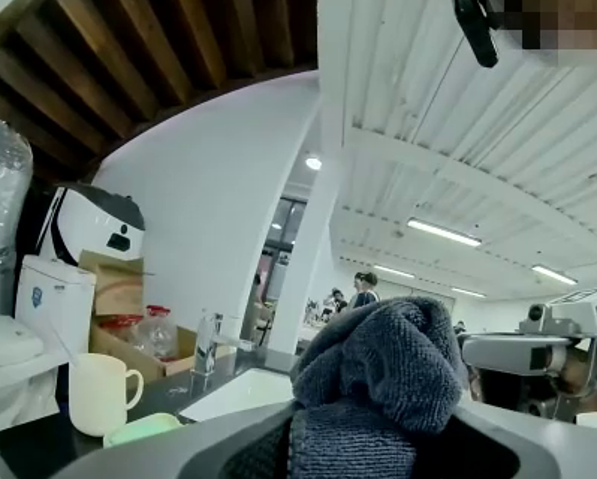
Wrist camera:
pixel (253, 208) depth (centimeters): 147.9
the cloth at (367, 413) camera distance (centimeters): 6.1
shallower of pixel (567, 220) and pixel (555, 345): pixel (555, 345)
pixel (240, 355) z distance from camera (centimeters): 81.2
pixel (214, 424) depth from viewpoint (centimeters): 6.9
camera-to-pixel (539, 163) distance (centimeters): 140.9
